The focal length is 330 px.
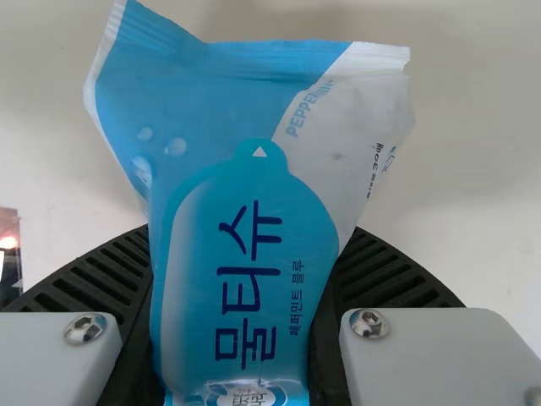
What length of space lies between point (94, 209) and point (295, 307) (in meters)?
0.106

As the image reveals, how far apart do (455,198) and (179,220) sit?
0.123 metres

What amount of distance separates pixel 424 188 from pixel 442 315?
8.8 cm

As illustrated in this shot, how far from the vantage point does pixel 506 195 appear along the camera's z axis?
143mm

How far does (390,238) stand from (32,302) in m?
0.129

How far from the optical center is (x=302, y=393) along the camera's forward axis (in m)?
0.075

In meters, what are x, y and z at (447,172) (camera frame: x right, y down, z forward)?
(0.074, -0.012, 0.139)

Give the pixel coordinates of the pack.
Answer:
(245, 194)

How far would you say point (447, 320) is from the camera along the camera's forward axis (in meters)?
0.063

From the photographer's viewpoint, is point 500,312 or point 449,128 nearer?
point 449,128

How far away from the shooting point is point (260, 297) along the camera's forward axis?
0.072m

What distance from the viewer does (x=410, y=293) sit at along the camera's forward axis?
77 mm

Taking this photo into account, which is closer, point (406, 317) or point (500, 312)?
point (406, 317)

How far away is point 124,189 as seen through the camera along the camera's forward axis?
0.451ft

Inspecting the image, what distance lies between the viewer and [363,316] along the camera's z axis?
0.064m

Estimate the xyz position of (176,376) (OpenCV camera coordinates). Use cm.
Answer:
(-2.1, 3.8, 7.1)

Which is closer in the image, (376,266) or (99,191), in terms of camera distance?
(376,266)

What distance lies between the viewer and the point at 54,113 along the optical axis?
0.421ft
